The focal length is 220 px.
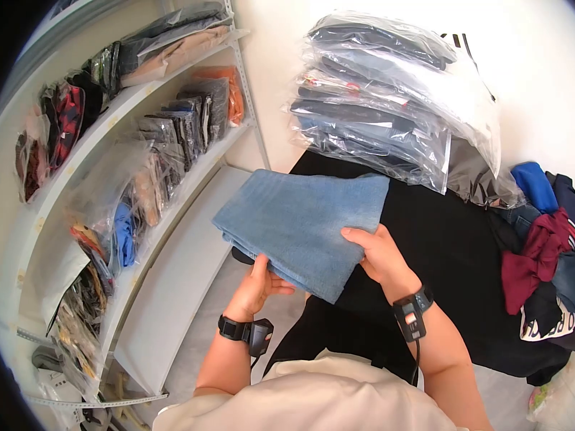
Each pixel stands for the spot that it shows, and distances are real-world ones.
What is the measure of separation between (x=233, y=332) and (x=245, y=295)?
0.069 m

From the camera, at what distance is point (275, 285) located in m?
0.407

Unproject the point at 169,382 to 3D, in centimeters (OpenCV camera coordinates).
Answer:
(-68.9, 89.8, 82.5)

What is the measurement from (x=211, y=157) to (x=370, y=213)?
711mm

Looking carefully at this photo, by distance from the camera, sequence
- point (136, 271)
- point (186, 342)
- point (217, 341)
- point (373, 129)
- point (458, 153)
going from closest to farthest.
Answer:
point (217, 341) < point (373, 129) < point (458, 153) < point (136, 271) < point (186, 342)

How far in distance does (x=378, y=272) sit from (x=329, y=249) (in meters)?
0.085

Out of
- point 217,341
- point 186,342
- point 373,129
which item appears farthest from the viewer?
point 186,342

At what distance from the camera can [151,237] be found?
664 millimetres

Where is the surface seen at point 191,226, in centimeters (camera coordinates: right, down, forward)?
(-51.6, 5.3, 111.0)

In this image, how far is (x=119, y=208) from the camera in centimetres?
52.7

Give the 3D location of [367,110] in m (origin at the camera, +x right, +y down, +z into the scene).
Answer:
(0.163, -0.223, 0.405)

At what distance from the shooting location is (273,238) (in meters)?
0.370

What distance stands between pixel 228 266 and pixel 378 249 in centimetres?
98.3

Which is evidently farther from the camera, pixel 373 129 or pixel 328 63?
pixel 373 129

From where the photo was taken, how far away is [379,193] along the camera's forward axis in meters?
0.331

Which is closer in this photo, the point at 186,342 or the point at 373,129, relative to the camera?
the point at 373,129

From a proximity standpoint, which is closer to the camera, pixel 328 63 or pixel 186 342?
pixel 328 63

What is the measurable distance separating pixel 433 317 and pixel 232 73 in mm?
1007

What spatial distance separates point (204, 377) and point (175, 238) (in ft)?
3.136

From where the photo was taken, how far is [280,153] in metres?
1.188

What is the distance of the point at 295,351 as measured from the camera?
19.56 inches

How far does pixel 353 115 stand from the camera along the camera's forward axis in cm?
41.9

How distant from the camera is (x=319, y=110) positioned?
451mm
